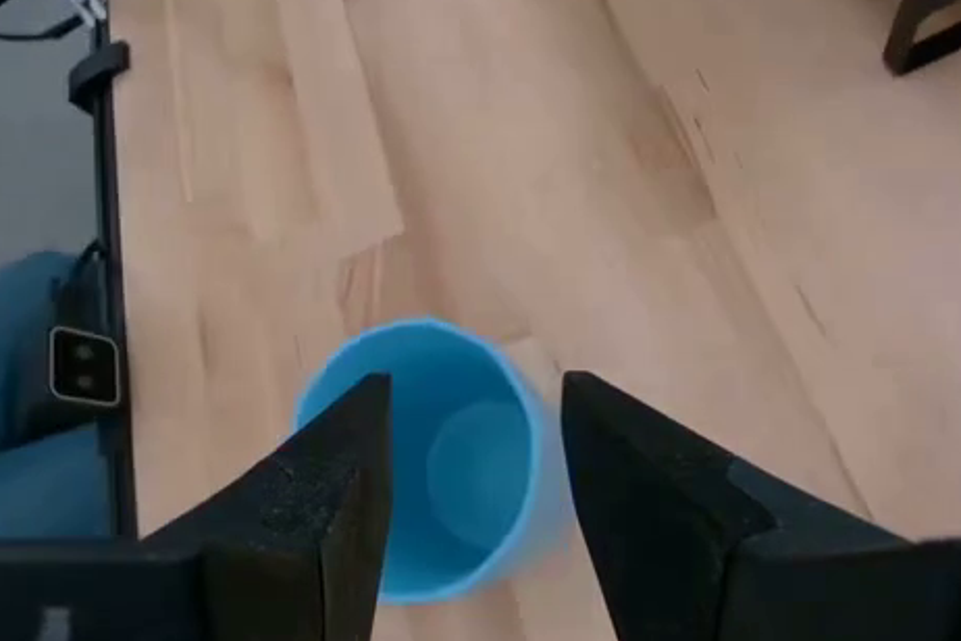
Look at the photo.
What lateral offset separates the black frame rail seen at <914, 50> from the gripper's fingertips?
(A) right by 18.7 centimetres
(B) left by 18.7 centimetres
-> A
What's the approach-axis offset to the black frame rail seen at <914, 50> from the fingertips?
(A) 42.7 centimetres
(B) 18.9 centimetres
(C) 28.4 centimetres
-> B
From the hand camera, give the black frame rail seen at <914, 50>'s vertical offset from the gripper centerline.
(A) down by 4.9 centimetres
(B) up by 4.9 centimetres
-> B
my fingertips and the blue mug: how far apart?
(A) 12.6 centimetres
(B) 29.4 centimetres
(C) 8.3 centimetres
(D) 19.3 centimetres
-> D
